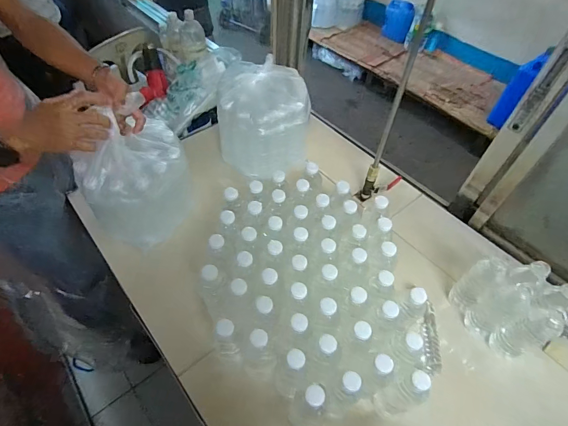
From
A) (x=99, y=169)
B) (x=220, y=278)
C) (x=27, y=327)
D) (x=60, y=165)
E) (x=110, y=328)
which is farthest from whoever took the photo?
(x=110, y=328)

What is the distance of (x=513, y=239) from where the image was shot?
0.850 meters

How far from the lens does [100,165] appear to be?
70.4 cm

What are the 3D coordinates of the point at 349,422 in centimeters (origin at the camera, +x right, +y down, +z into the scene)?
(11.8, 38.2, 60.1)

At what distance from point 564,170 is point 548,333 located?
33.2cm

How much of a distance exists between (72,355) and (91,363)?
8.5 centimetres

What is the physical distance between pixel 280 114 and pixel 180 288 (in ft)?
1.672

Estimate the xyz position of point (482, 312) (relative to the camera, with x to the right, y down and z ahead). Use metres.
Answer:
(0.399, 0.205, 0.698)

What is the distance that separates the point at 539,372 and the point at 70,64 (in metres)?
1.173

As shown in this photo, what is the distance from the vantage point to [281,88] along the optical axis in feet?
2.993

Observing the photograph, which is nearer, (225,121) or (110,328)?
(225,121)

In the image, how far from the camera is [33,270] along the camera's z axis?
972mm

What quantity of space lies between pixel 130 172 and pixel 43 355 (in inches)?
37.73

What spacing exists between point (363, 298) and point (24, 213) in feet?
2.660

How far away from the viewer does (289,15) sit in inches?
41.74

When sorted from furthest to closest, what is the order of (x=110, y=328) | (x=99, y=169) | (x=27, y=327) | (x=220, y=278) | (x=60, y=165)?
1. (x=110, y=328)
2. (x=27, y=327)
3. (x=60, y=165)
4. (x=99, y=169)
5. (x=220, y=278)

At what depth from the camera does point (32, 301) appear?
3.505ft

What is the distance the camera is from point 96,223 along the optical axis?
751mm

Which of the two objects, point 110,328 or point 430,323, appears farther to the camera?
point 110,328

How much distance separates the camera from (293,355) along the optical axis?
0.499 m

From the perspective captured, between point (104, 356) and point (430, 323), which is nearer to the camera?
point (430, 323)

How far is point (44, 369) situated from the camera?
118.8 cm

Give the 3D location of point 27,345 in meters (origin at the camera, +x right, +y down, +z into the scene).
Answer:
(-0.914, 0.473, 1.141)
